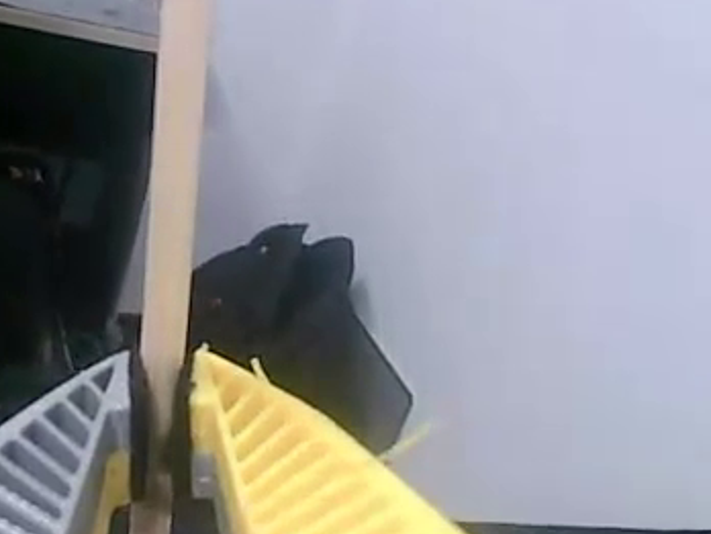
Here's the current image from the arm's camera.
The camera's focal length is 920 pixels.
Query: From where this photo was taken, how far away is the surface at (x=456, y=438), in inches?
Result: about 32.4 inches
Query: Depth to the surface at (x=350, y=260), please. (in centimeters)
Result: about 94.1 centimeters
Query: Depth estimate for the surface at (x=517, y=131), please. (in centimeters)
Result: about 77.8 centimeters
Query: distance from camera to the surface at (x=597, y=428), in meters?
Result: about 0.699 meters
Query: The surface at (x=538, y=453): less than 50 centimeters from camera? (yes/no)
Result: no
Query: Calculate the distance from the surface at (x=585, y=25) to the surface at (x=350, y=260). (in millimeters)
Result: about 335 millimeters
